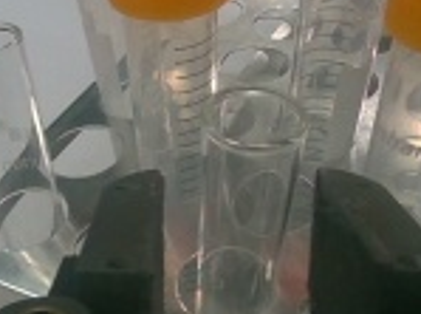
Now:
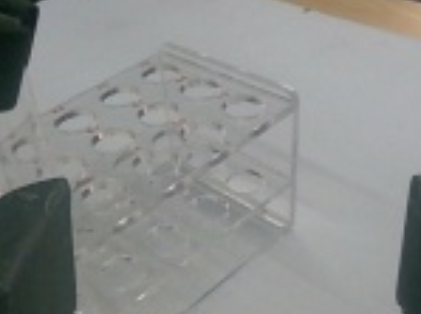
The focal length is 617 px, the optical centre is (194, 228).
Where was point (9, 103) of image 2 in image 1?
moved
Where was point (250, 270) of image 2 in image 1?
out of view
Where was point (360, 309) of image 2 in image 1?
out of view
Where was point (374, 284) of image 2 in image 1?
out of view
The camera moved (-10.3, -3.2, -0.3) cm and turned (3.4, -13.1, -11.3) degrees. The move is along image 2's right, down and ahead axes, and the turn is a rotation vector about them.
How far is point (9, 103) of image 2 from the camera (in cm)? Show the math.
Match in image 1: it moved, so can't triangulate
Estimated depth ≈ 16.4 cm
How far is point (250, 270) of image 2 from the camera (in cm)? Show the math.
Match in image 1: out of view, so can't triangulate
Estimated depth ≈ 27.5 cm
